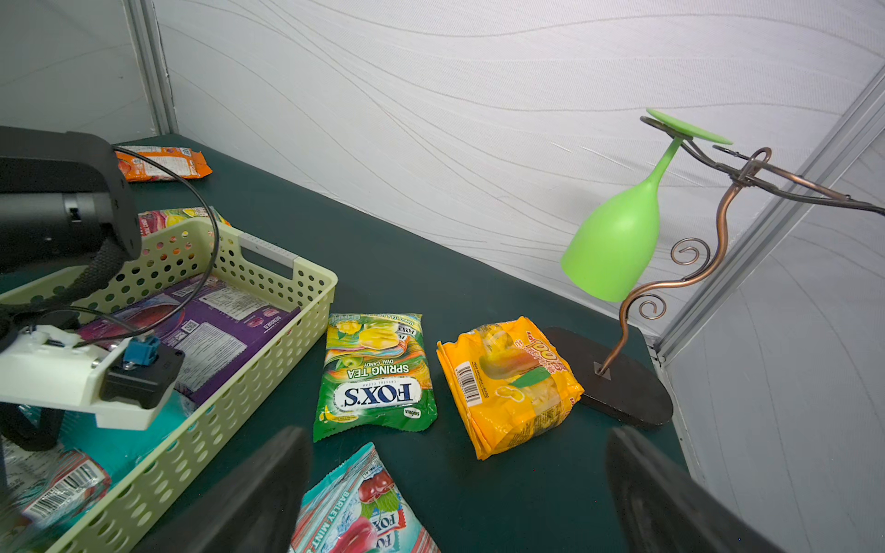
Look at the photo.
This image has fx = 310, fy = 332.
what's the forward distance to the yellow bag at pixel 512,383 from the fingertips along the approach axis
Around 22.4 cm forward.
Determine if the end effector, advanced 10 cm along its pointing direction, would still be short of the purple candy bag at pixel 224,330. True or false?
true
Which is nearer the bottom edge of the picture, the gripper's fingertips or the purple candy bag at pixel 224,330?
The gripper's fingertips are nearer the bottom of the picture than the purple candy bag at pixel 224,330.
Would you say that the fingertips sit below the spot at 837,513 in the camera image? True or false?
False.
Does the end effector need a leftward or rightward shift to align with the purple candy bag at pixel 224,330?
It's left for the purple candy bag at pixel 224,330.
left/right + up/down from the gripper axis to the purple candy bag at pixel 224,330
Aligning the claw with the purple candy bag at pixel 224,330 in the tool frame takes 26.8 cm left and 13.1 cm down.
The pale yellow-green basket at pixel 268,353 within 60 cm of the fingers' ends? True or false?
true
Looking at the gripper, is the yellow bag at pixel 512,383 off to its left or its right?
Looks like right.
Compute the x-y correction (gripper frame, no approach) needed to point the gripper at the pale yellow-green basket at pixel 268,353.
In the tool frame, pointing the fingers straight at the pale yellow-green basket at pixel 268,353 calls for a shift of 18.7 cm left and 12.1 cm down.
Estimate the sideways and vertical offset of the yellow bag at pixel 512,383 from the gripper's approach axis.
The alignment correction needed for the yellow bag at pixel 512,383 in the gripper's own frame is 7.2 cm right and 20.1 cm down.
